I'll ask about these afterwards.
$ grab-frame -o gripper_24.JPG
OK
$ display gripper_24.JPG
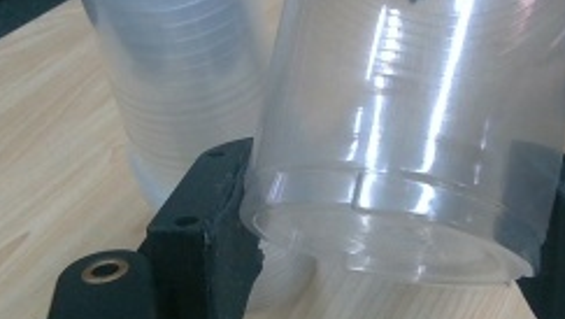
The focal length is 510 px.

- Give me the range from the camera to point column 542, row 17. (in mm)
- 74 mm
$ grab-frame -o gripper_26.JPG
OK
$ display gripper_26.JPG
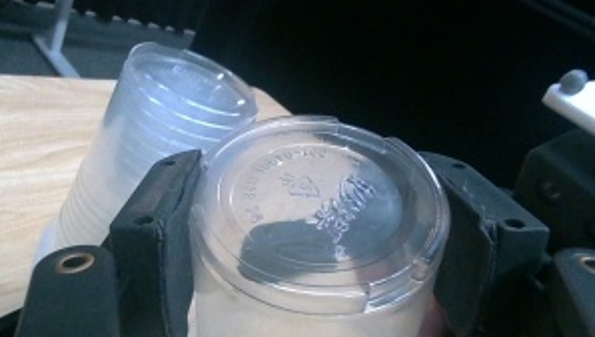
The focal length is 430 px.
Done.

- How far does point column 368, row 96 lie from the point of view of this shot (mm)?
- 1312 mm
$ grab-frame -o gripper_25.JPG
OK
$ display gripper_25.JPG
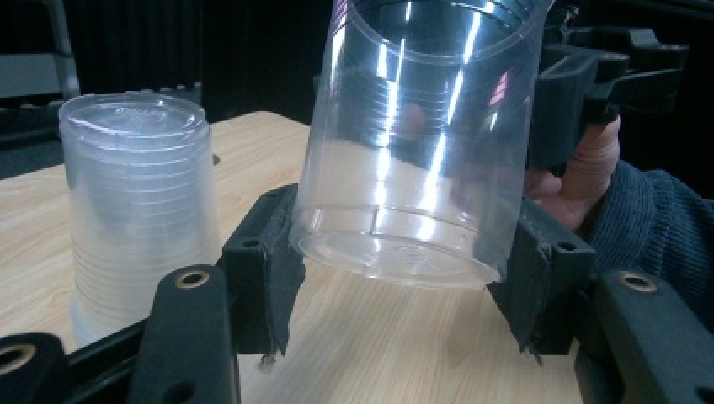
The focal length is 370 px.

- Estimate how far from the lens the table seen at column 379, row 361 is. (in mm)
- 282 mm
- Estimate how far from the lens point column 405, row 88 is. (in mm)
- 73 mm
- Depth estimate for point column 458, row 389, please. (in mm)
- 275 mm
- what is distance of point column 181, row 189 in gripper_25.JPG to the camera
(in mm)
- 140 mm
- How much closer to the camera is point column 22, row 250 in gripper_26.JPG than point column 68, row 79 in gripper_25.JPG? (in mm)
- 1140 mm
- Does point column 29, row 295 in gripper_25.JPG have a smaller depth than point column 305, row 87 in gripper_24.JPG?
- no
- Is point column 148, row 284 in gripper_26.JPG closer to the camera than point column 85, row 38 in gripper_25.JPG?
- yes
